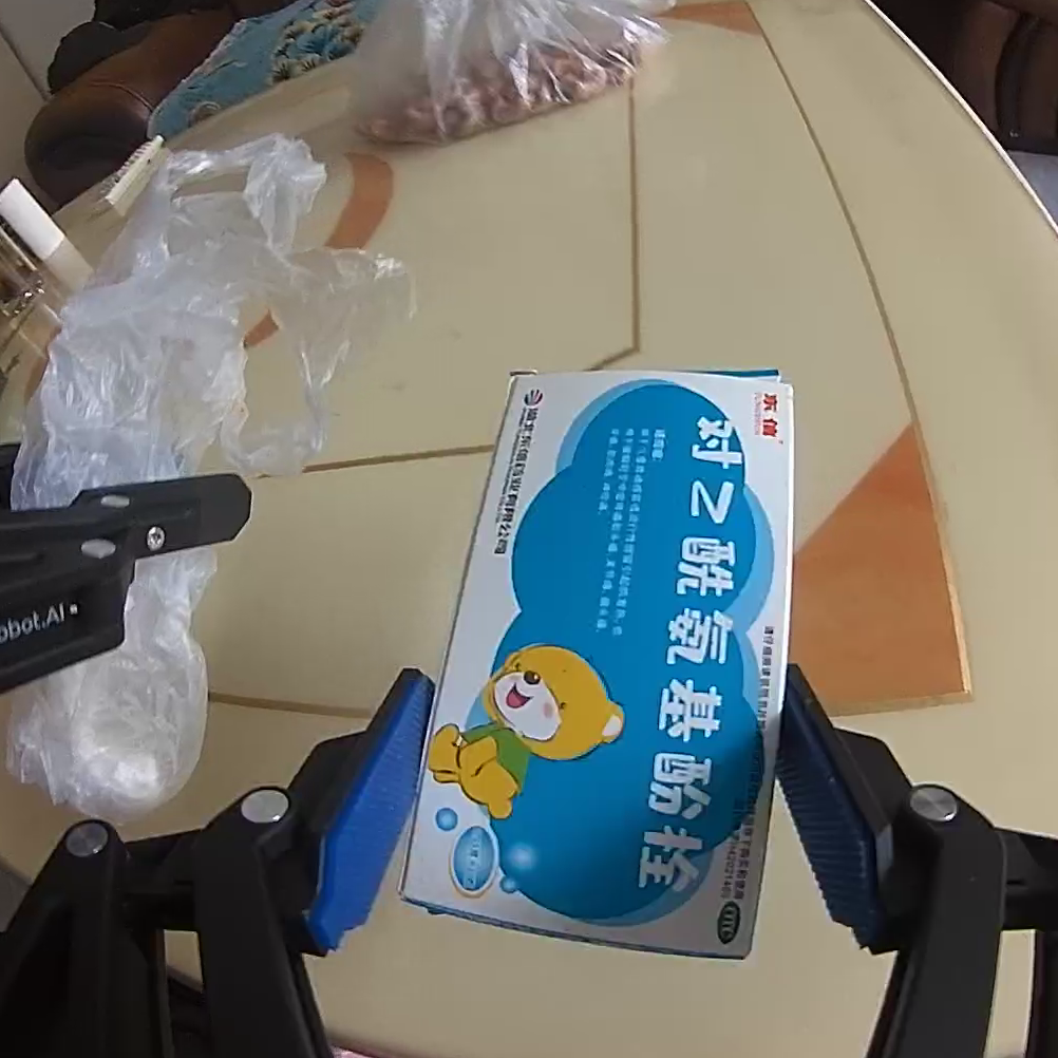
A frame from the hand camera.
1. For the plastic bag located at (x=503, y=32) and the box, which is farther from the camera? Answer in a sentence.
The plastic bag is further away.
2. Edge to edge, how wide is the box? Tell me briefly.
Around 2.3 inches, I'd say.
